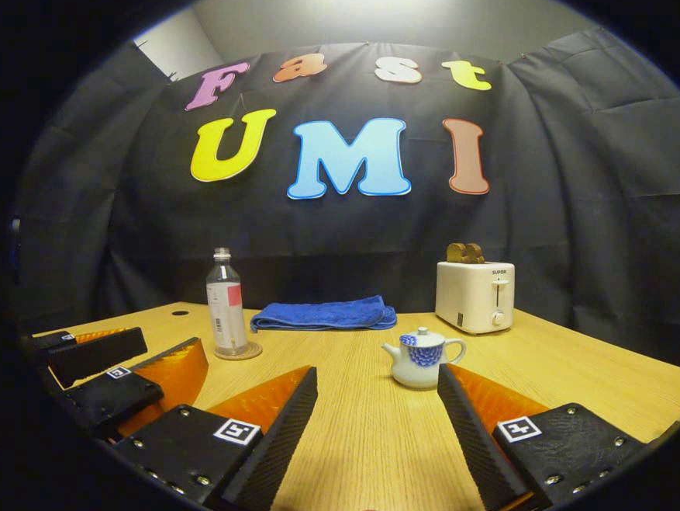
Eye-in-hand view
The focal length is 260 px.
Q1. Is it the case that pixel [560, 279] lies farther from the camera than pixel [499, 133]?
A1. no

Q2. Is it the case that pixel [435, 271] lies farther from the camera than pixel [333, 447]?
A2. yes

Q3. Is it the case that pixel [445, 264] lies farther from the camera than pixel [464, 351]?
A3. yes

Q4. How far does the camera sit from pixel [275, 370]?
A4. Maybe 13.1 inches.

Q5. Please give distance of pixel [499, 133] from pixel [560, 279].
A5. Around 24.6 inches.

